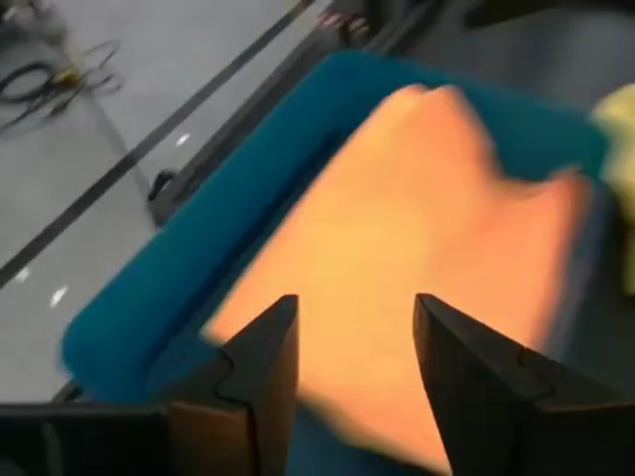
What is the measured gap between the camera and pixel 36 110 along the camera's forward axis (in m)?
2.017

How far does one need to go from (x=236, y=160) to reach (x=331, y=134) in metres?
0.092

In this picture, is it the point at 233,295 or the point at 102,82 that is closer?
the point at 233,295

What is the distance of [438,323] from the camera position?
0.287 ft

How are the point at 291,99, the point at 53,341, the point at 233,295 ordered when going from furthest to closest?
the point at 53,341 → the point at 291,99 → the point at 233,295

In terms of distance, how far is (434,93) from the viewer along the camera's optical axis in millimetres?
241

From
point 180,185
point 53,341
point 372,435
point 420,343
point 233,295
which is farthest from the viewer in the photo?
point 53,341

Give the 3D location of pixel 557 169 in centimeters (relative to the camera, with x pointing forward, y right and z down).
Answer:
(25.5, 14.4, -4.1)

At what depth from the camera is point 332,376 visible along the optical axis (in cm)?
17.7

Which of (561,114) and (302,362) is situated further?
(561,114)

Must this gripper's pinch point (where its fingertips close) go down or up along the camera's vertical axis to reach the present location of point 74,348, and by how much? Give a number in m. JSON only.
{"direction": "down", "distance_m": 0.030}

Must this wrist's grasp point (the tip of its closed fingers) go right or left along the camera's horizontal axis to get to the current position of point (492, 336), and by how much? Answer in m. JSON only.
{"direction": "right", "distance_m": 0.022}

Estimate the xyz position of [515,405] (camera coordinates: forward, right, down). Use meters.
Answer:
(0.061, 0.028, 0.024)

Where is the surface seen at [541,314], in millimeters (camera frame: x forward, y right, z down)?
(180, 95, 32)

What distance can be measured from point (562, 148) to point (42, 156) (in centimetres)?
207.1

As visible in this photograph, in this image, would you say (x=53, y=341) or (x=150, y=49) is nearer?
(x=53, y=341)

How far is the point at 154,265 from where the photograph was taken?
223 mm

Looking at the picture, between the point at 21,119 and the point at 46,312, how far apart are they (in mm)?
1130

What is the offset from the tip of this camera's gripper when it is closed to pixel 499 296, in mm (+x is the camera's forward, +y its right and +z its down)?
(79, 70, 6)

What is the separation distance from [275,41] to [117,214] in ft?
3.749

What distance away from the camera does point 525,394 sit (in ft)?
0.196

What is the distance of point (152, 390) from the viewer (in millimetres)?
235

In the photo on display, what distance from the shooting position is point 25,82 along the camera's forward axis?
2.169 meters

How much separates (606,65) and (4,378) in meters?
1.567

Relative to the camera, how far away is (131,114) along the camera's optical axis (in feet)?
6.263

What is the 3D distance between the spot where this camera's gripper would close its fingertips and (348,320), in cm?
8.8

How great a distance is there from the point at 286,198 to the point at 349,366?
14.9 cm
